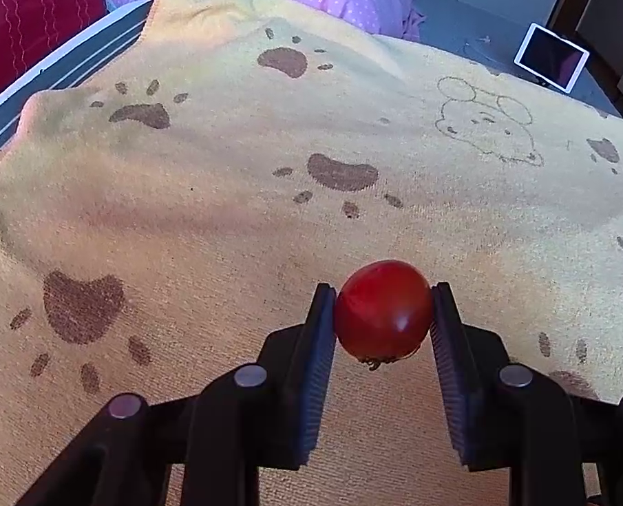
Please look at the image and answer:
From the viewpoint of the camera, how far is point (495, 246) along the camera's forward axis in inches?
9.04

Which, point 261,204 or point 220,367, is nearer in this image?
point 220,367

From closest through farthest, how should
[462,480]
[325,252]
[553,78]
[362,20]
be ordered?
1. [462,480]
2. [325,252]
3. [362,20]
4. [553,78]

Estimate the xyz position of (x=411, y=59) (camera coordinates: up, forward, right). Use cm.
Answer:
(18.0, 35.9, 9.1)

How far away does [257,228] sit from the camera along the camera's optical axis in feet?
0.694

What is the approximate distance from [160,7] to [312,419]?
14.30 inches

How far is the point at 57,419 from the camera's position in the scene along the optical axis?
0.461 ft

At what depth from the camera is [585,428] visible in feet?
0.214

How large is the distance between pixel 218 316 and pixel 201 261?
2.9 centimetres

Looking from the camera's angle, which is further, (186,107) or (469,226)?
(186,107)

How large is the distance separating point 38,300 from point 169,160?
0.110m

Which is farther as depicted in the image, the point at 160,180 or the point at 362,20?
the point at 362,20

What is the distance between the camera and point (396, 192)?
243 mm

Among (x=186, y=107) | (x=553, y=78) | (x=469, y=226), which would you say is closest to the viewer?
(x=469, y=226)

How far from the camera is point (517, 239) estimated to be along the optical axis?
0.778ft

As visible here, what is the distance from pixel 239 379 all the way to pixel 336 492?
0.309 feet

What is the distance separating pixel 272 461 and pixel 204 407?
0.64 inches

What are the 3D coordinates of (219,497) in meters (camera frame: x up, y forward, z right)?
(-0.038, 0.057, -0.015)

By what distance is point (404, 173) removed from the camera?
0.260 m

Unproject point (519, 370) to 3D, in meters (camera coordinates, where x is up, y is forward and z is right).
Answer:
(-0.026, 0.077, 0.041)

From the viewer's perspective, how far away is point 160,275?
19.0 cm

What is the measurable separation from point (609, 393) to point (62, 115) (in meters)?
0.366

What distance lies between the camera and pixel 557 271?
22.8 centimetres
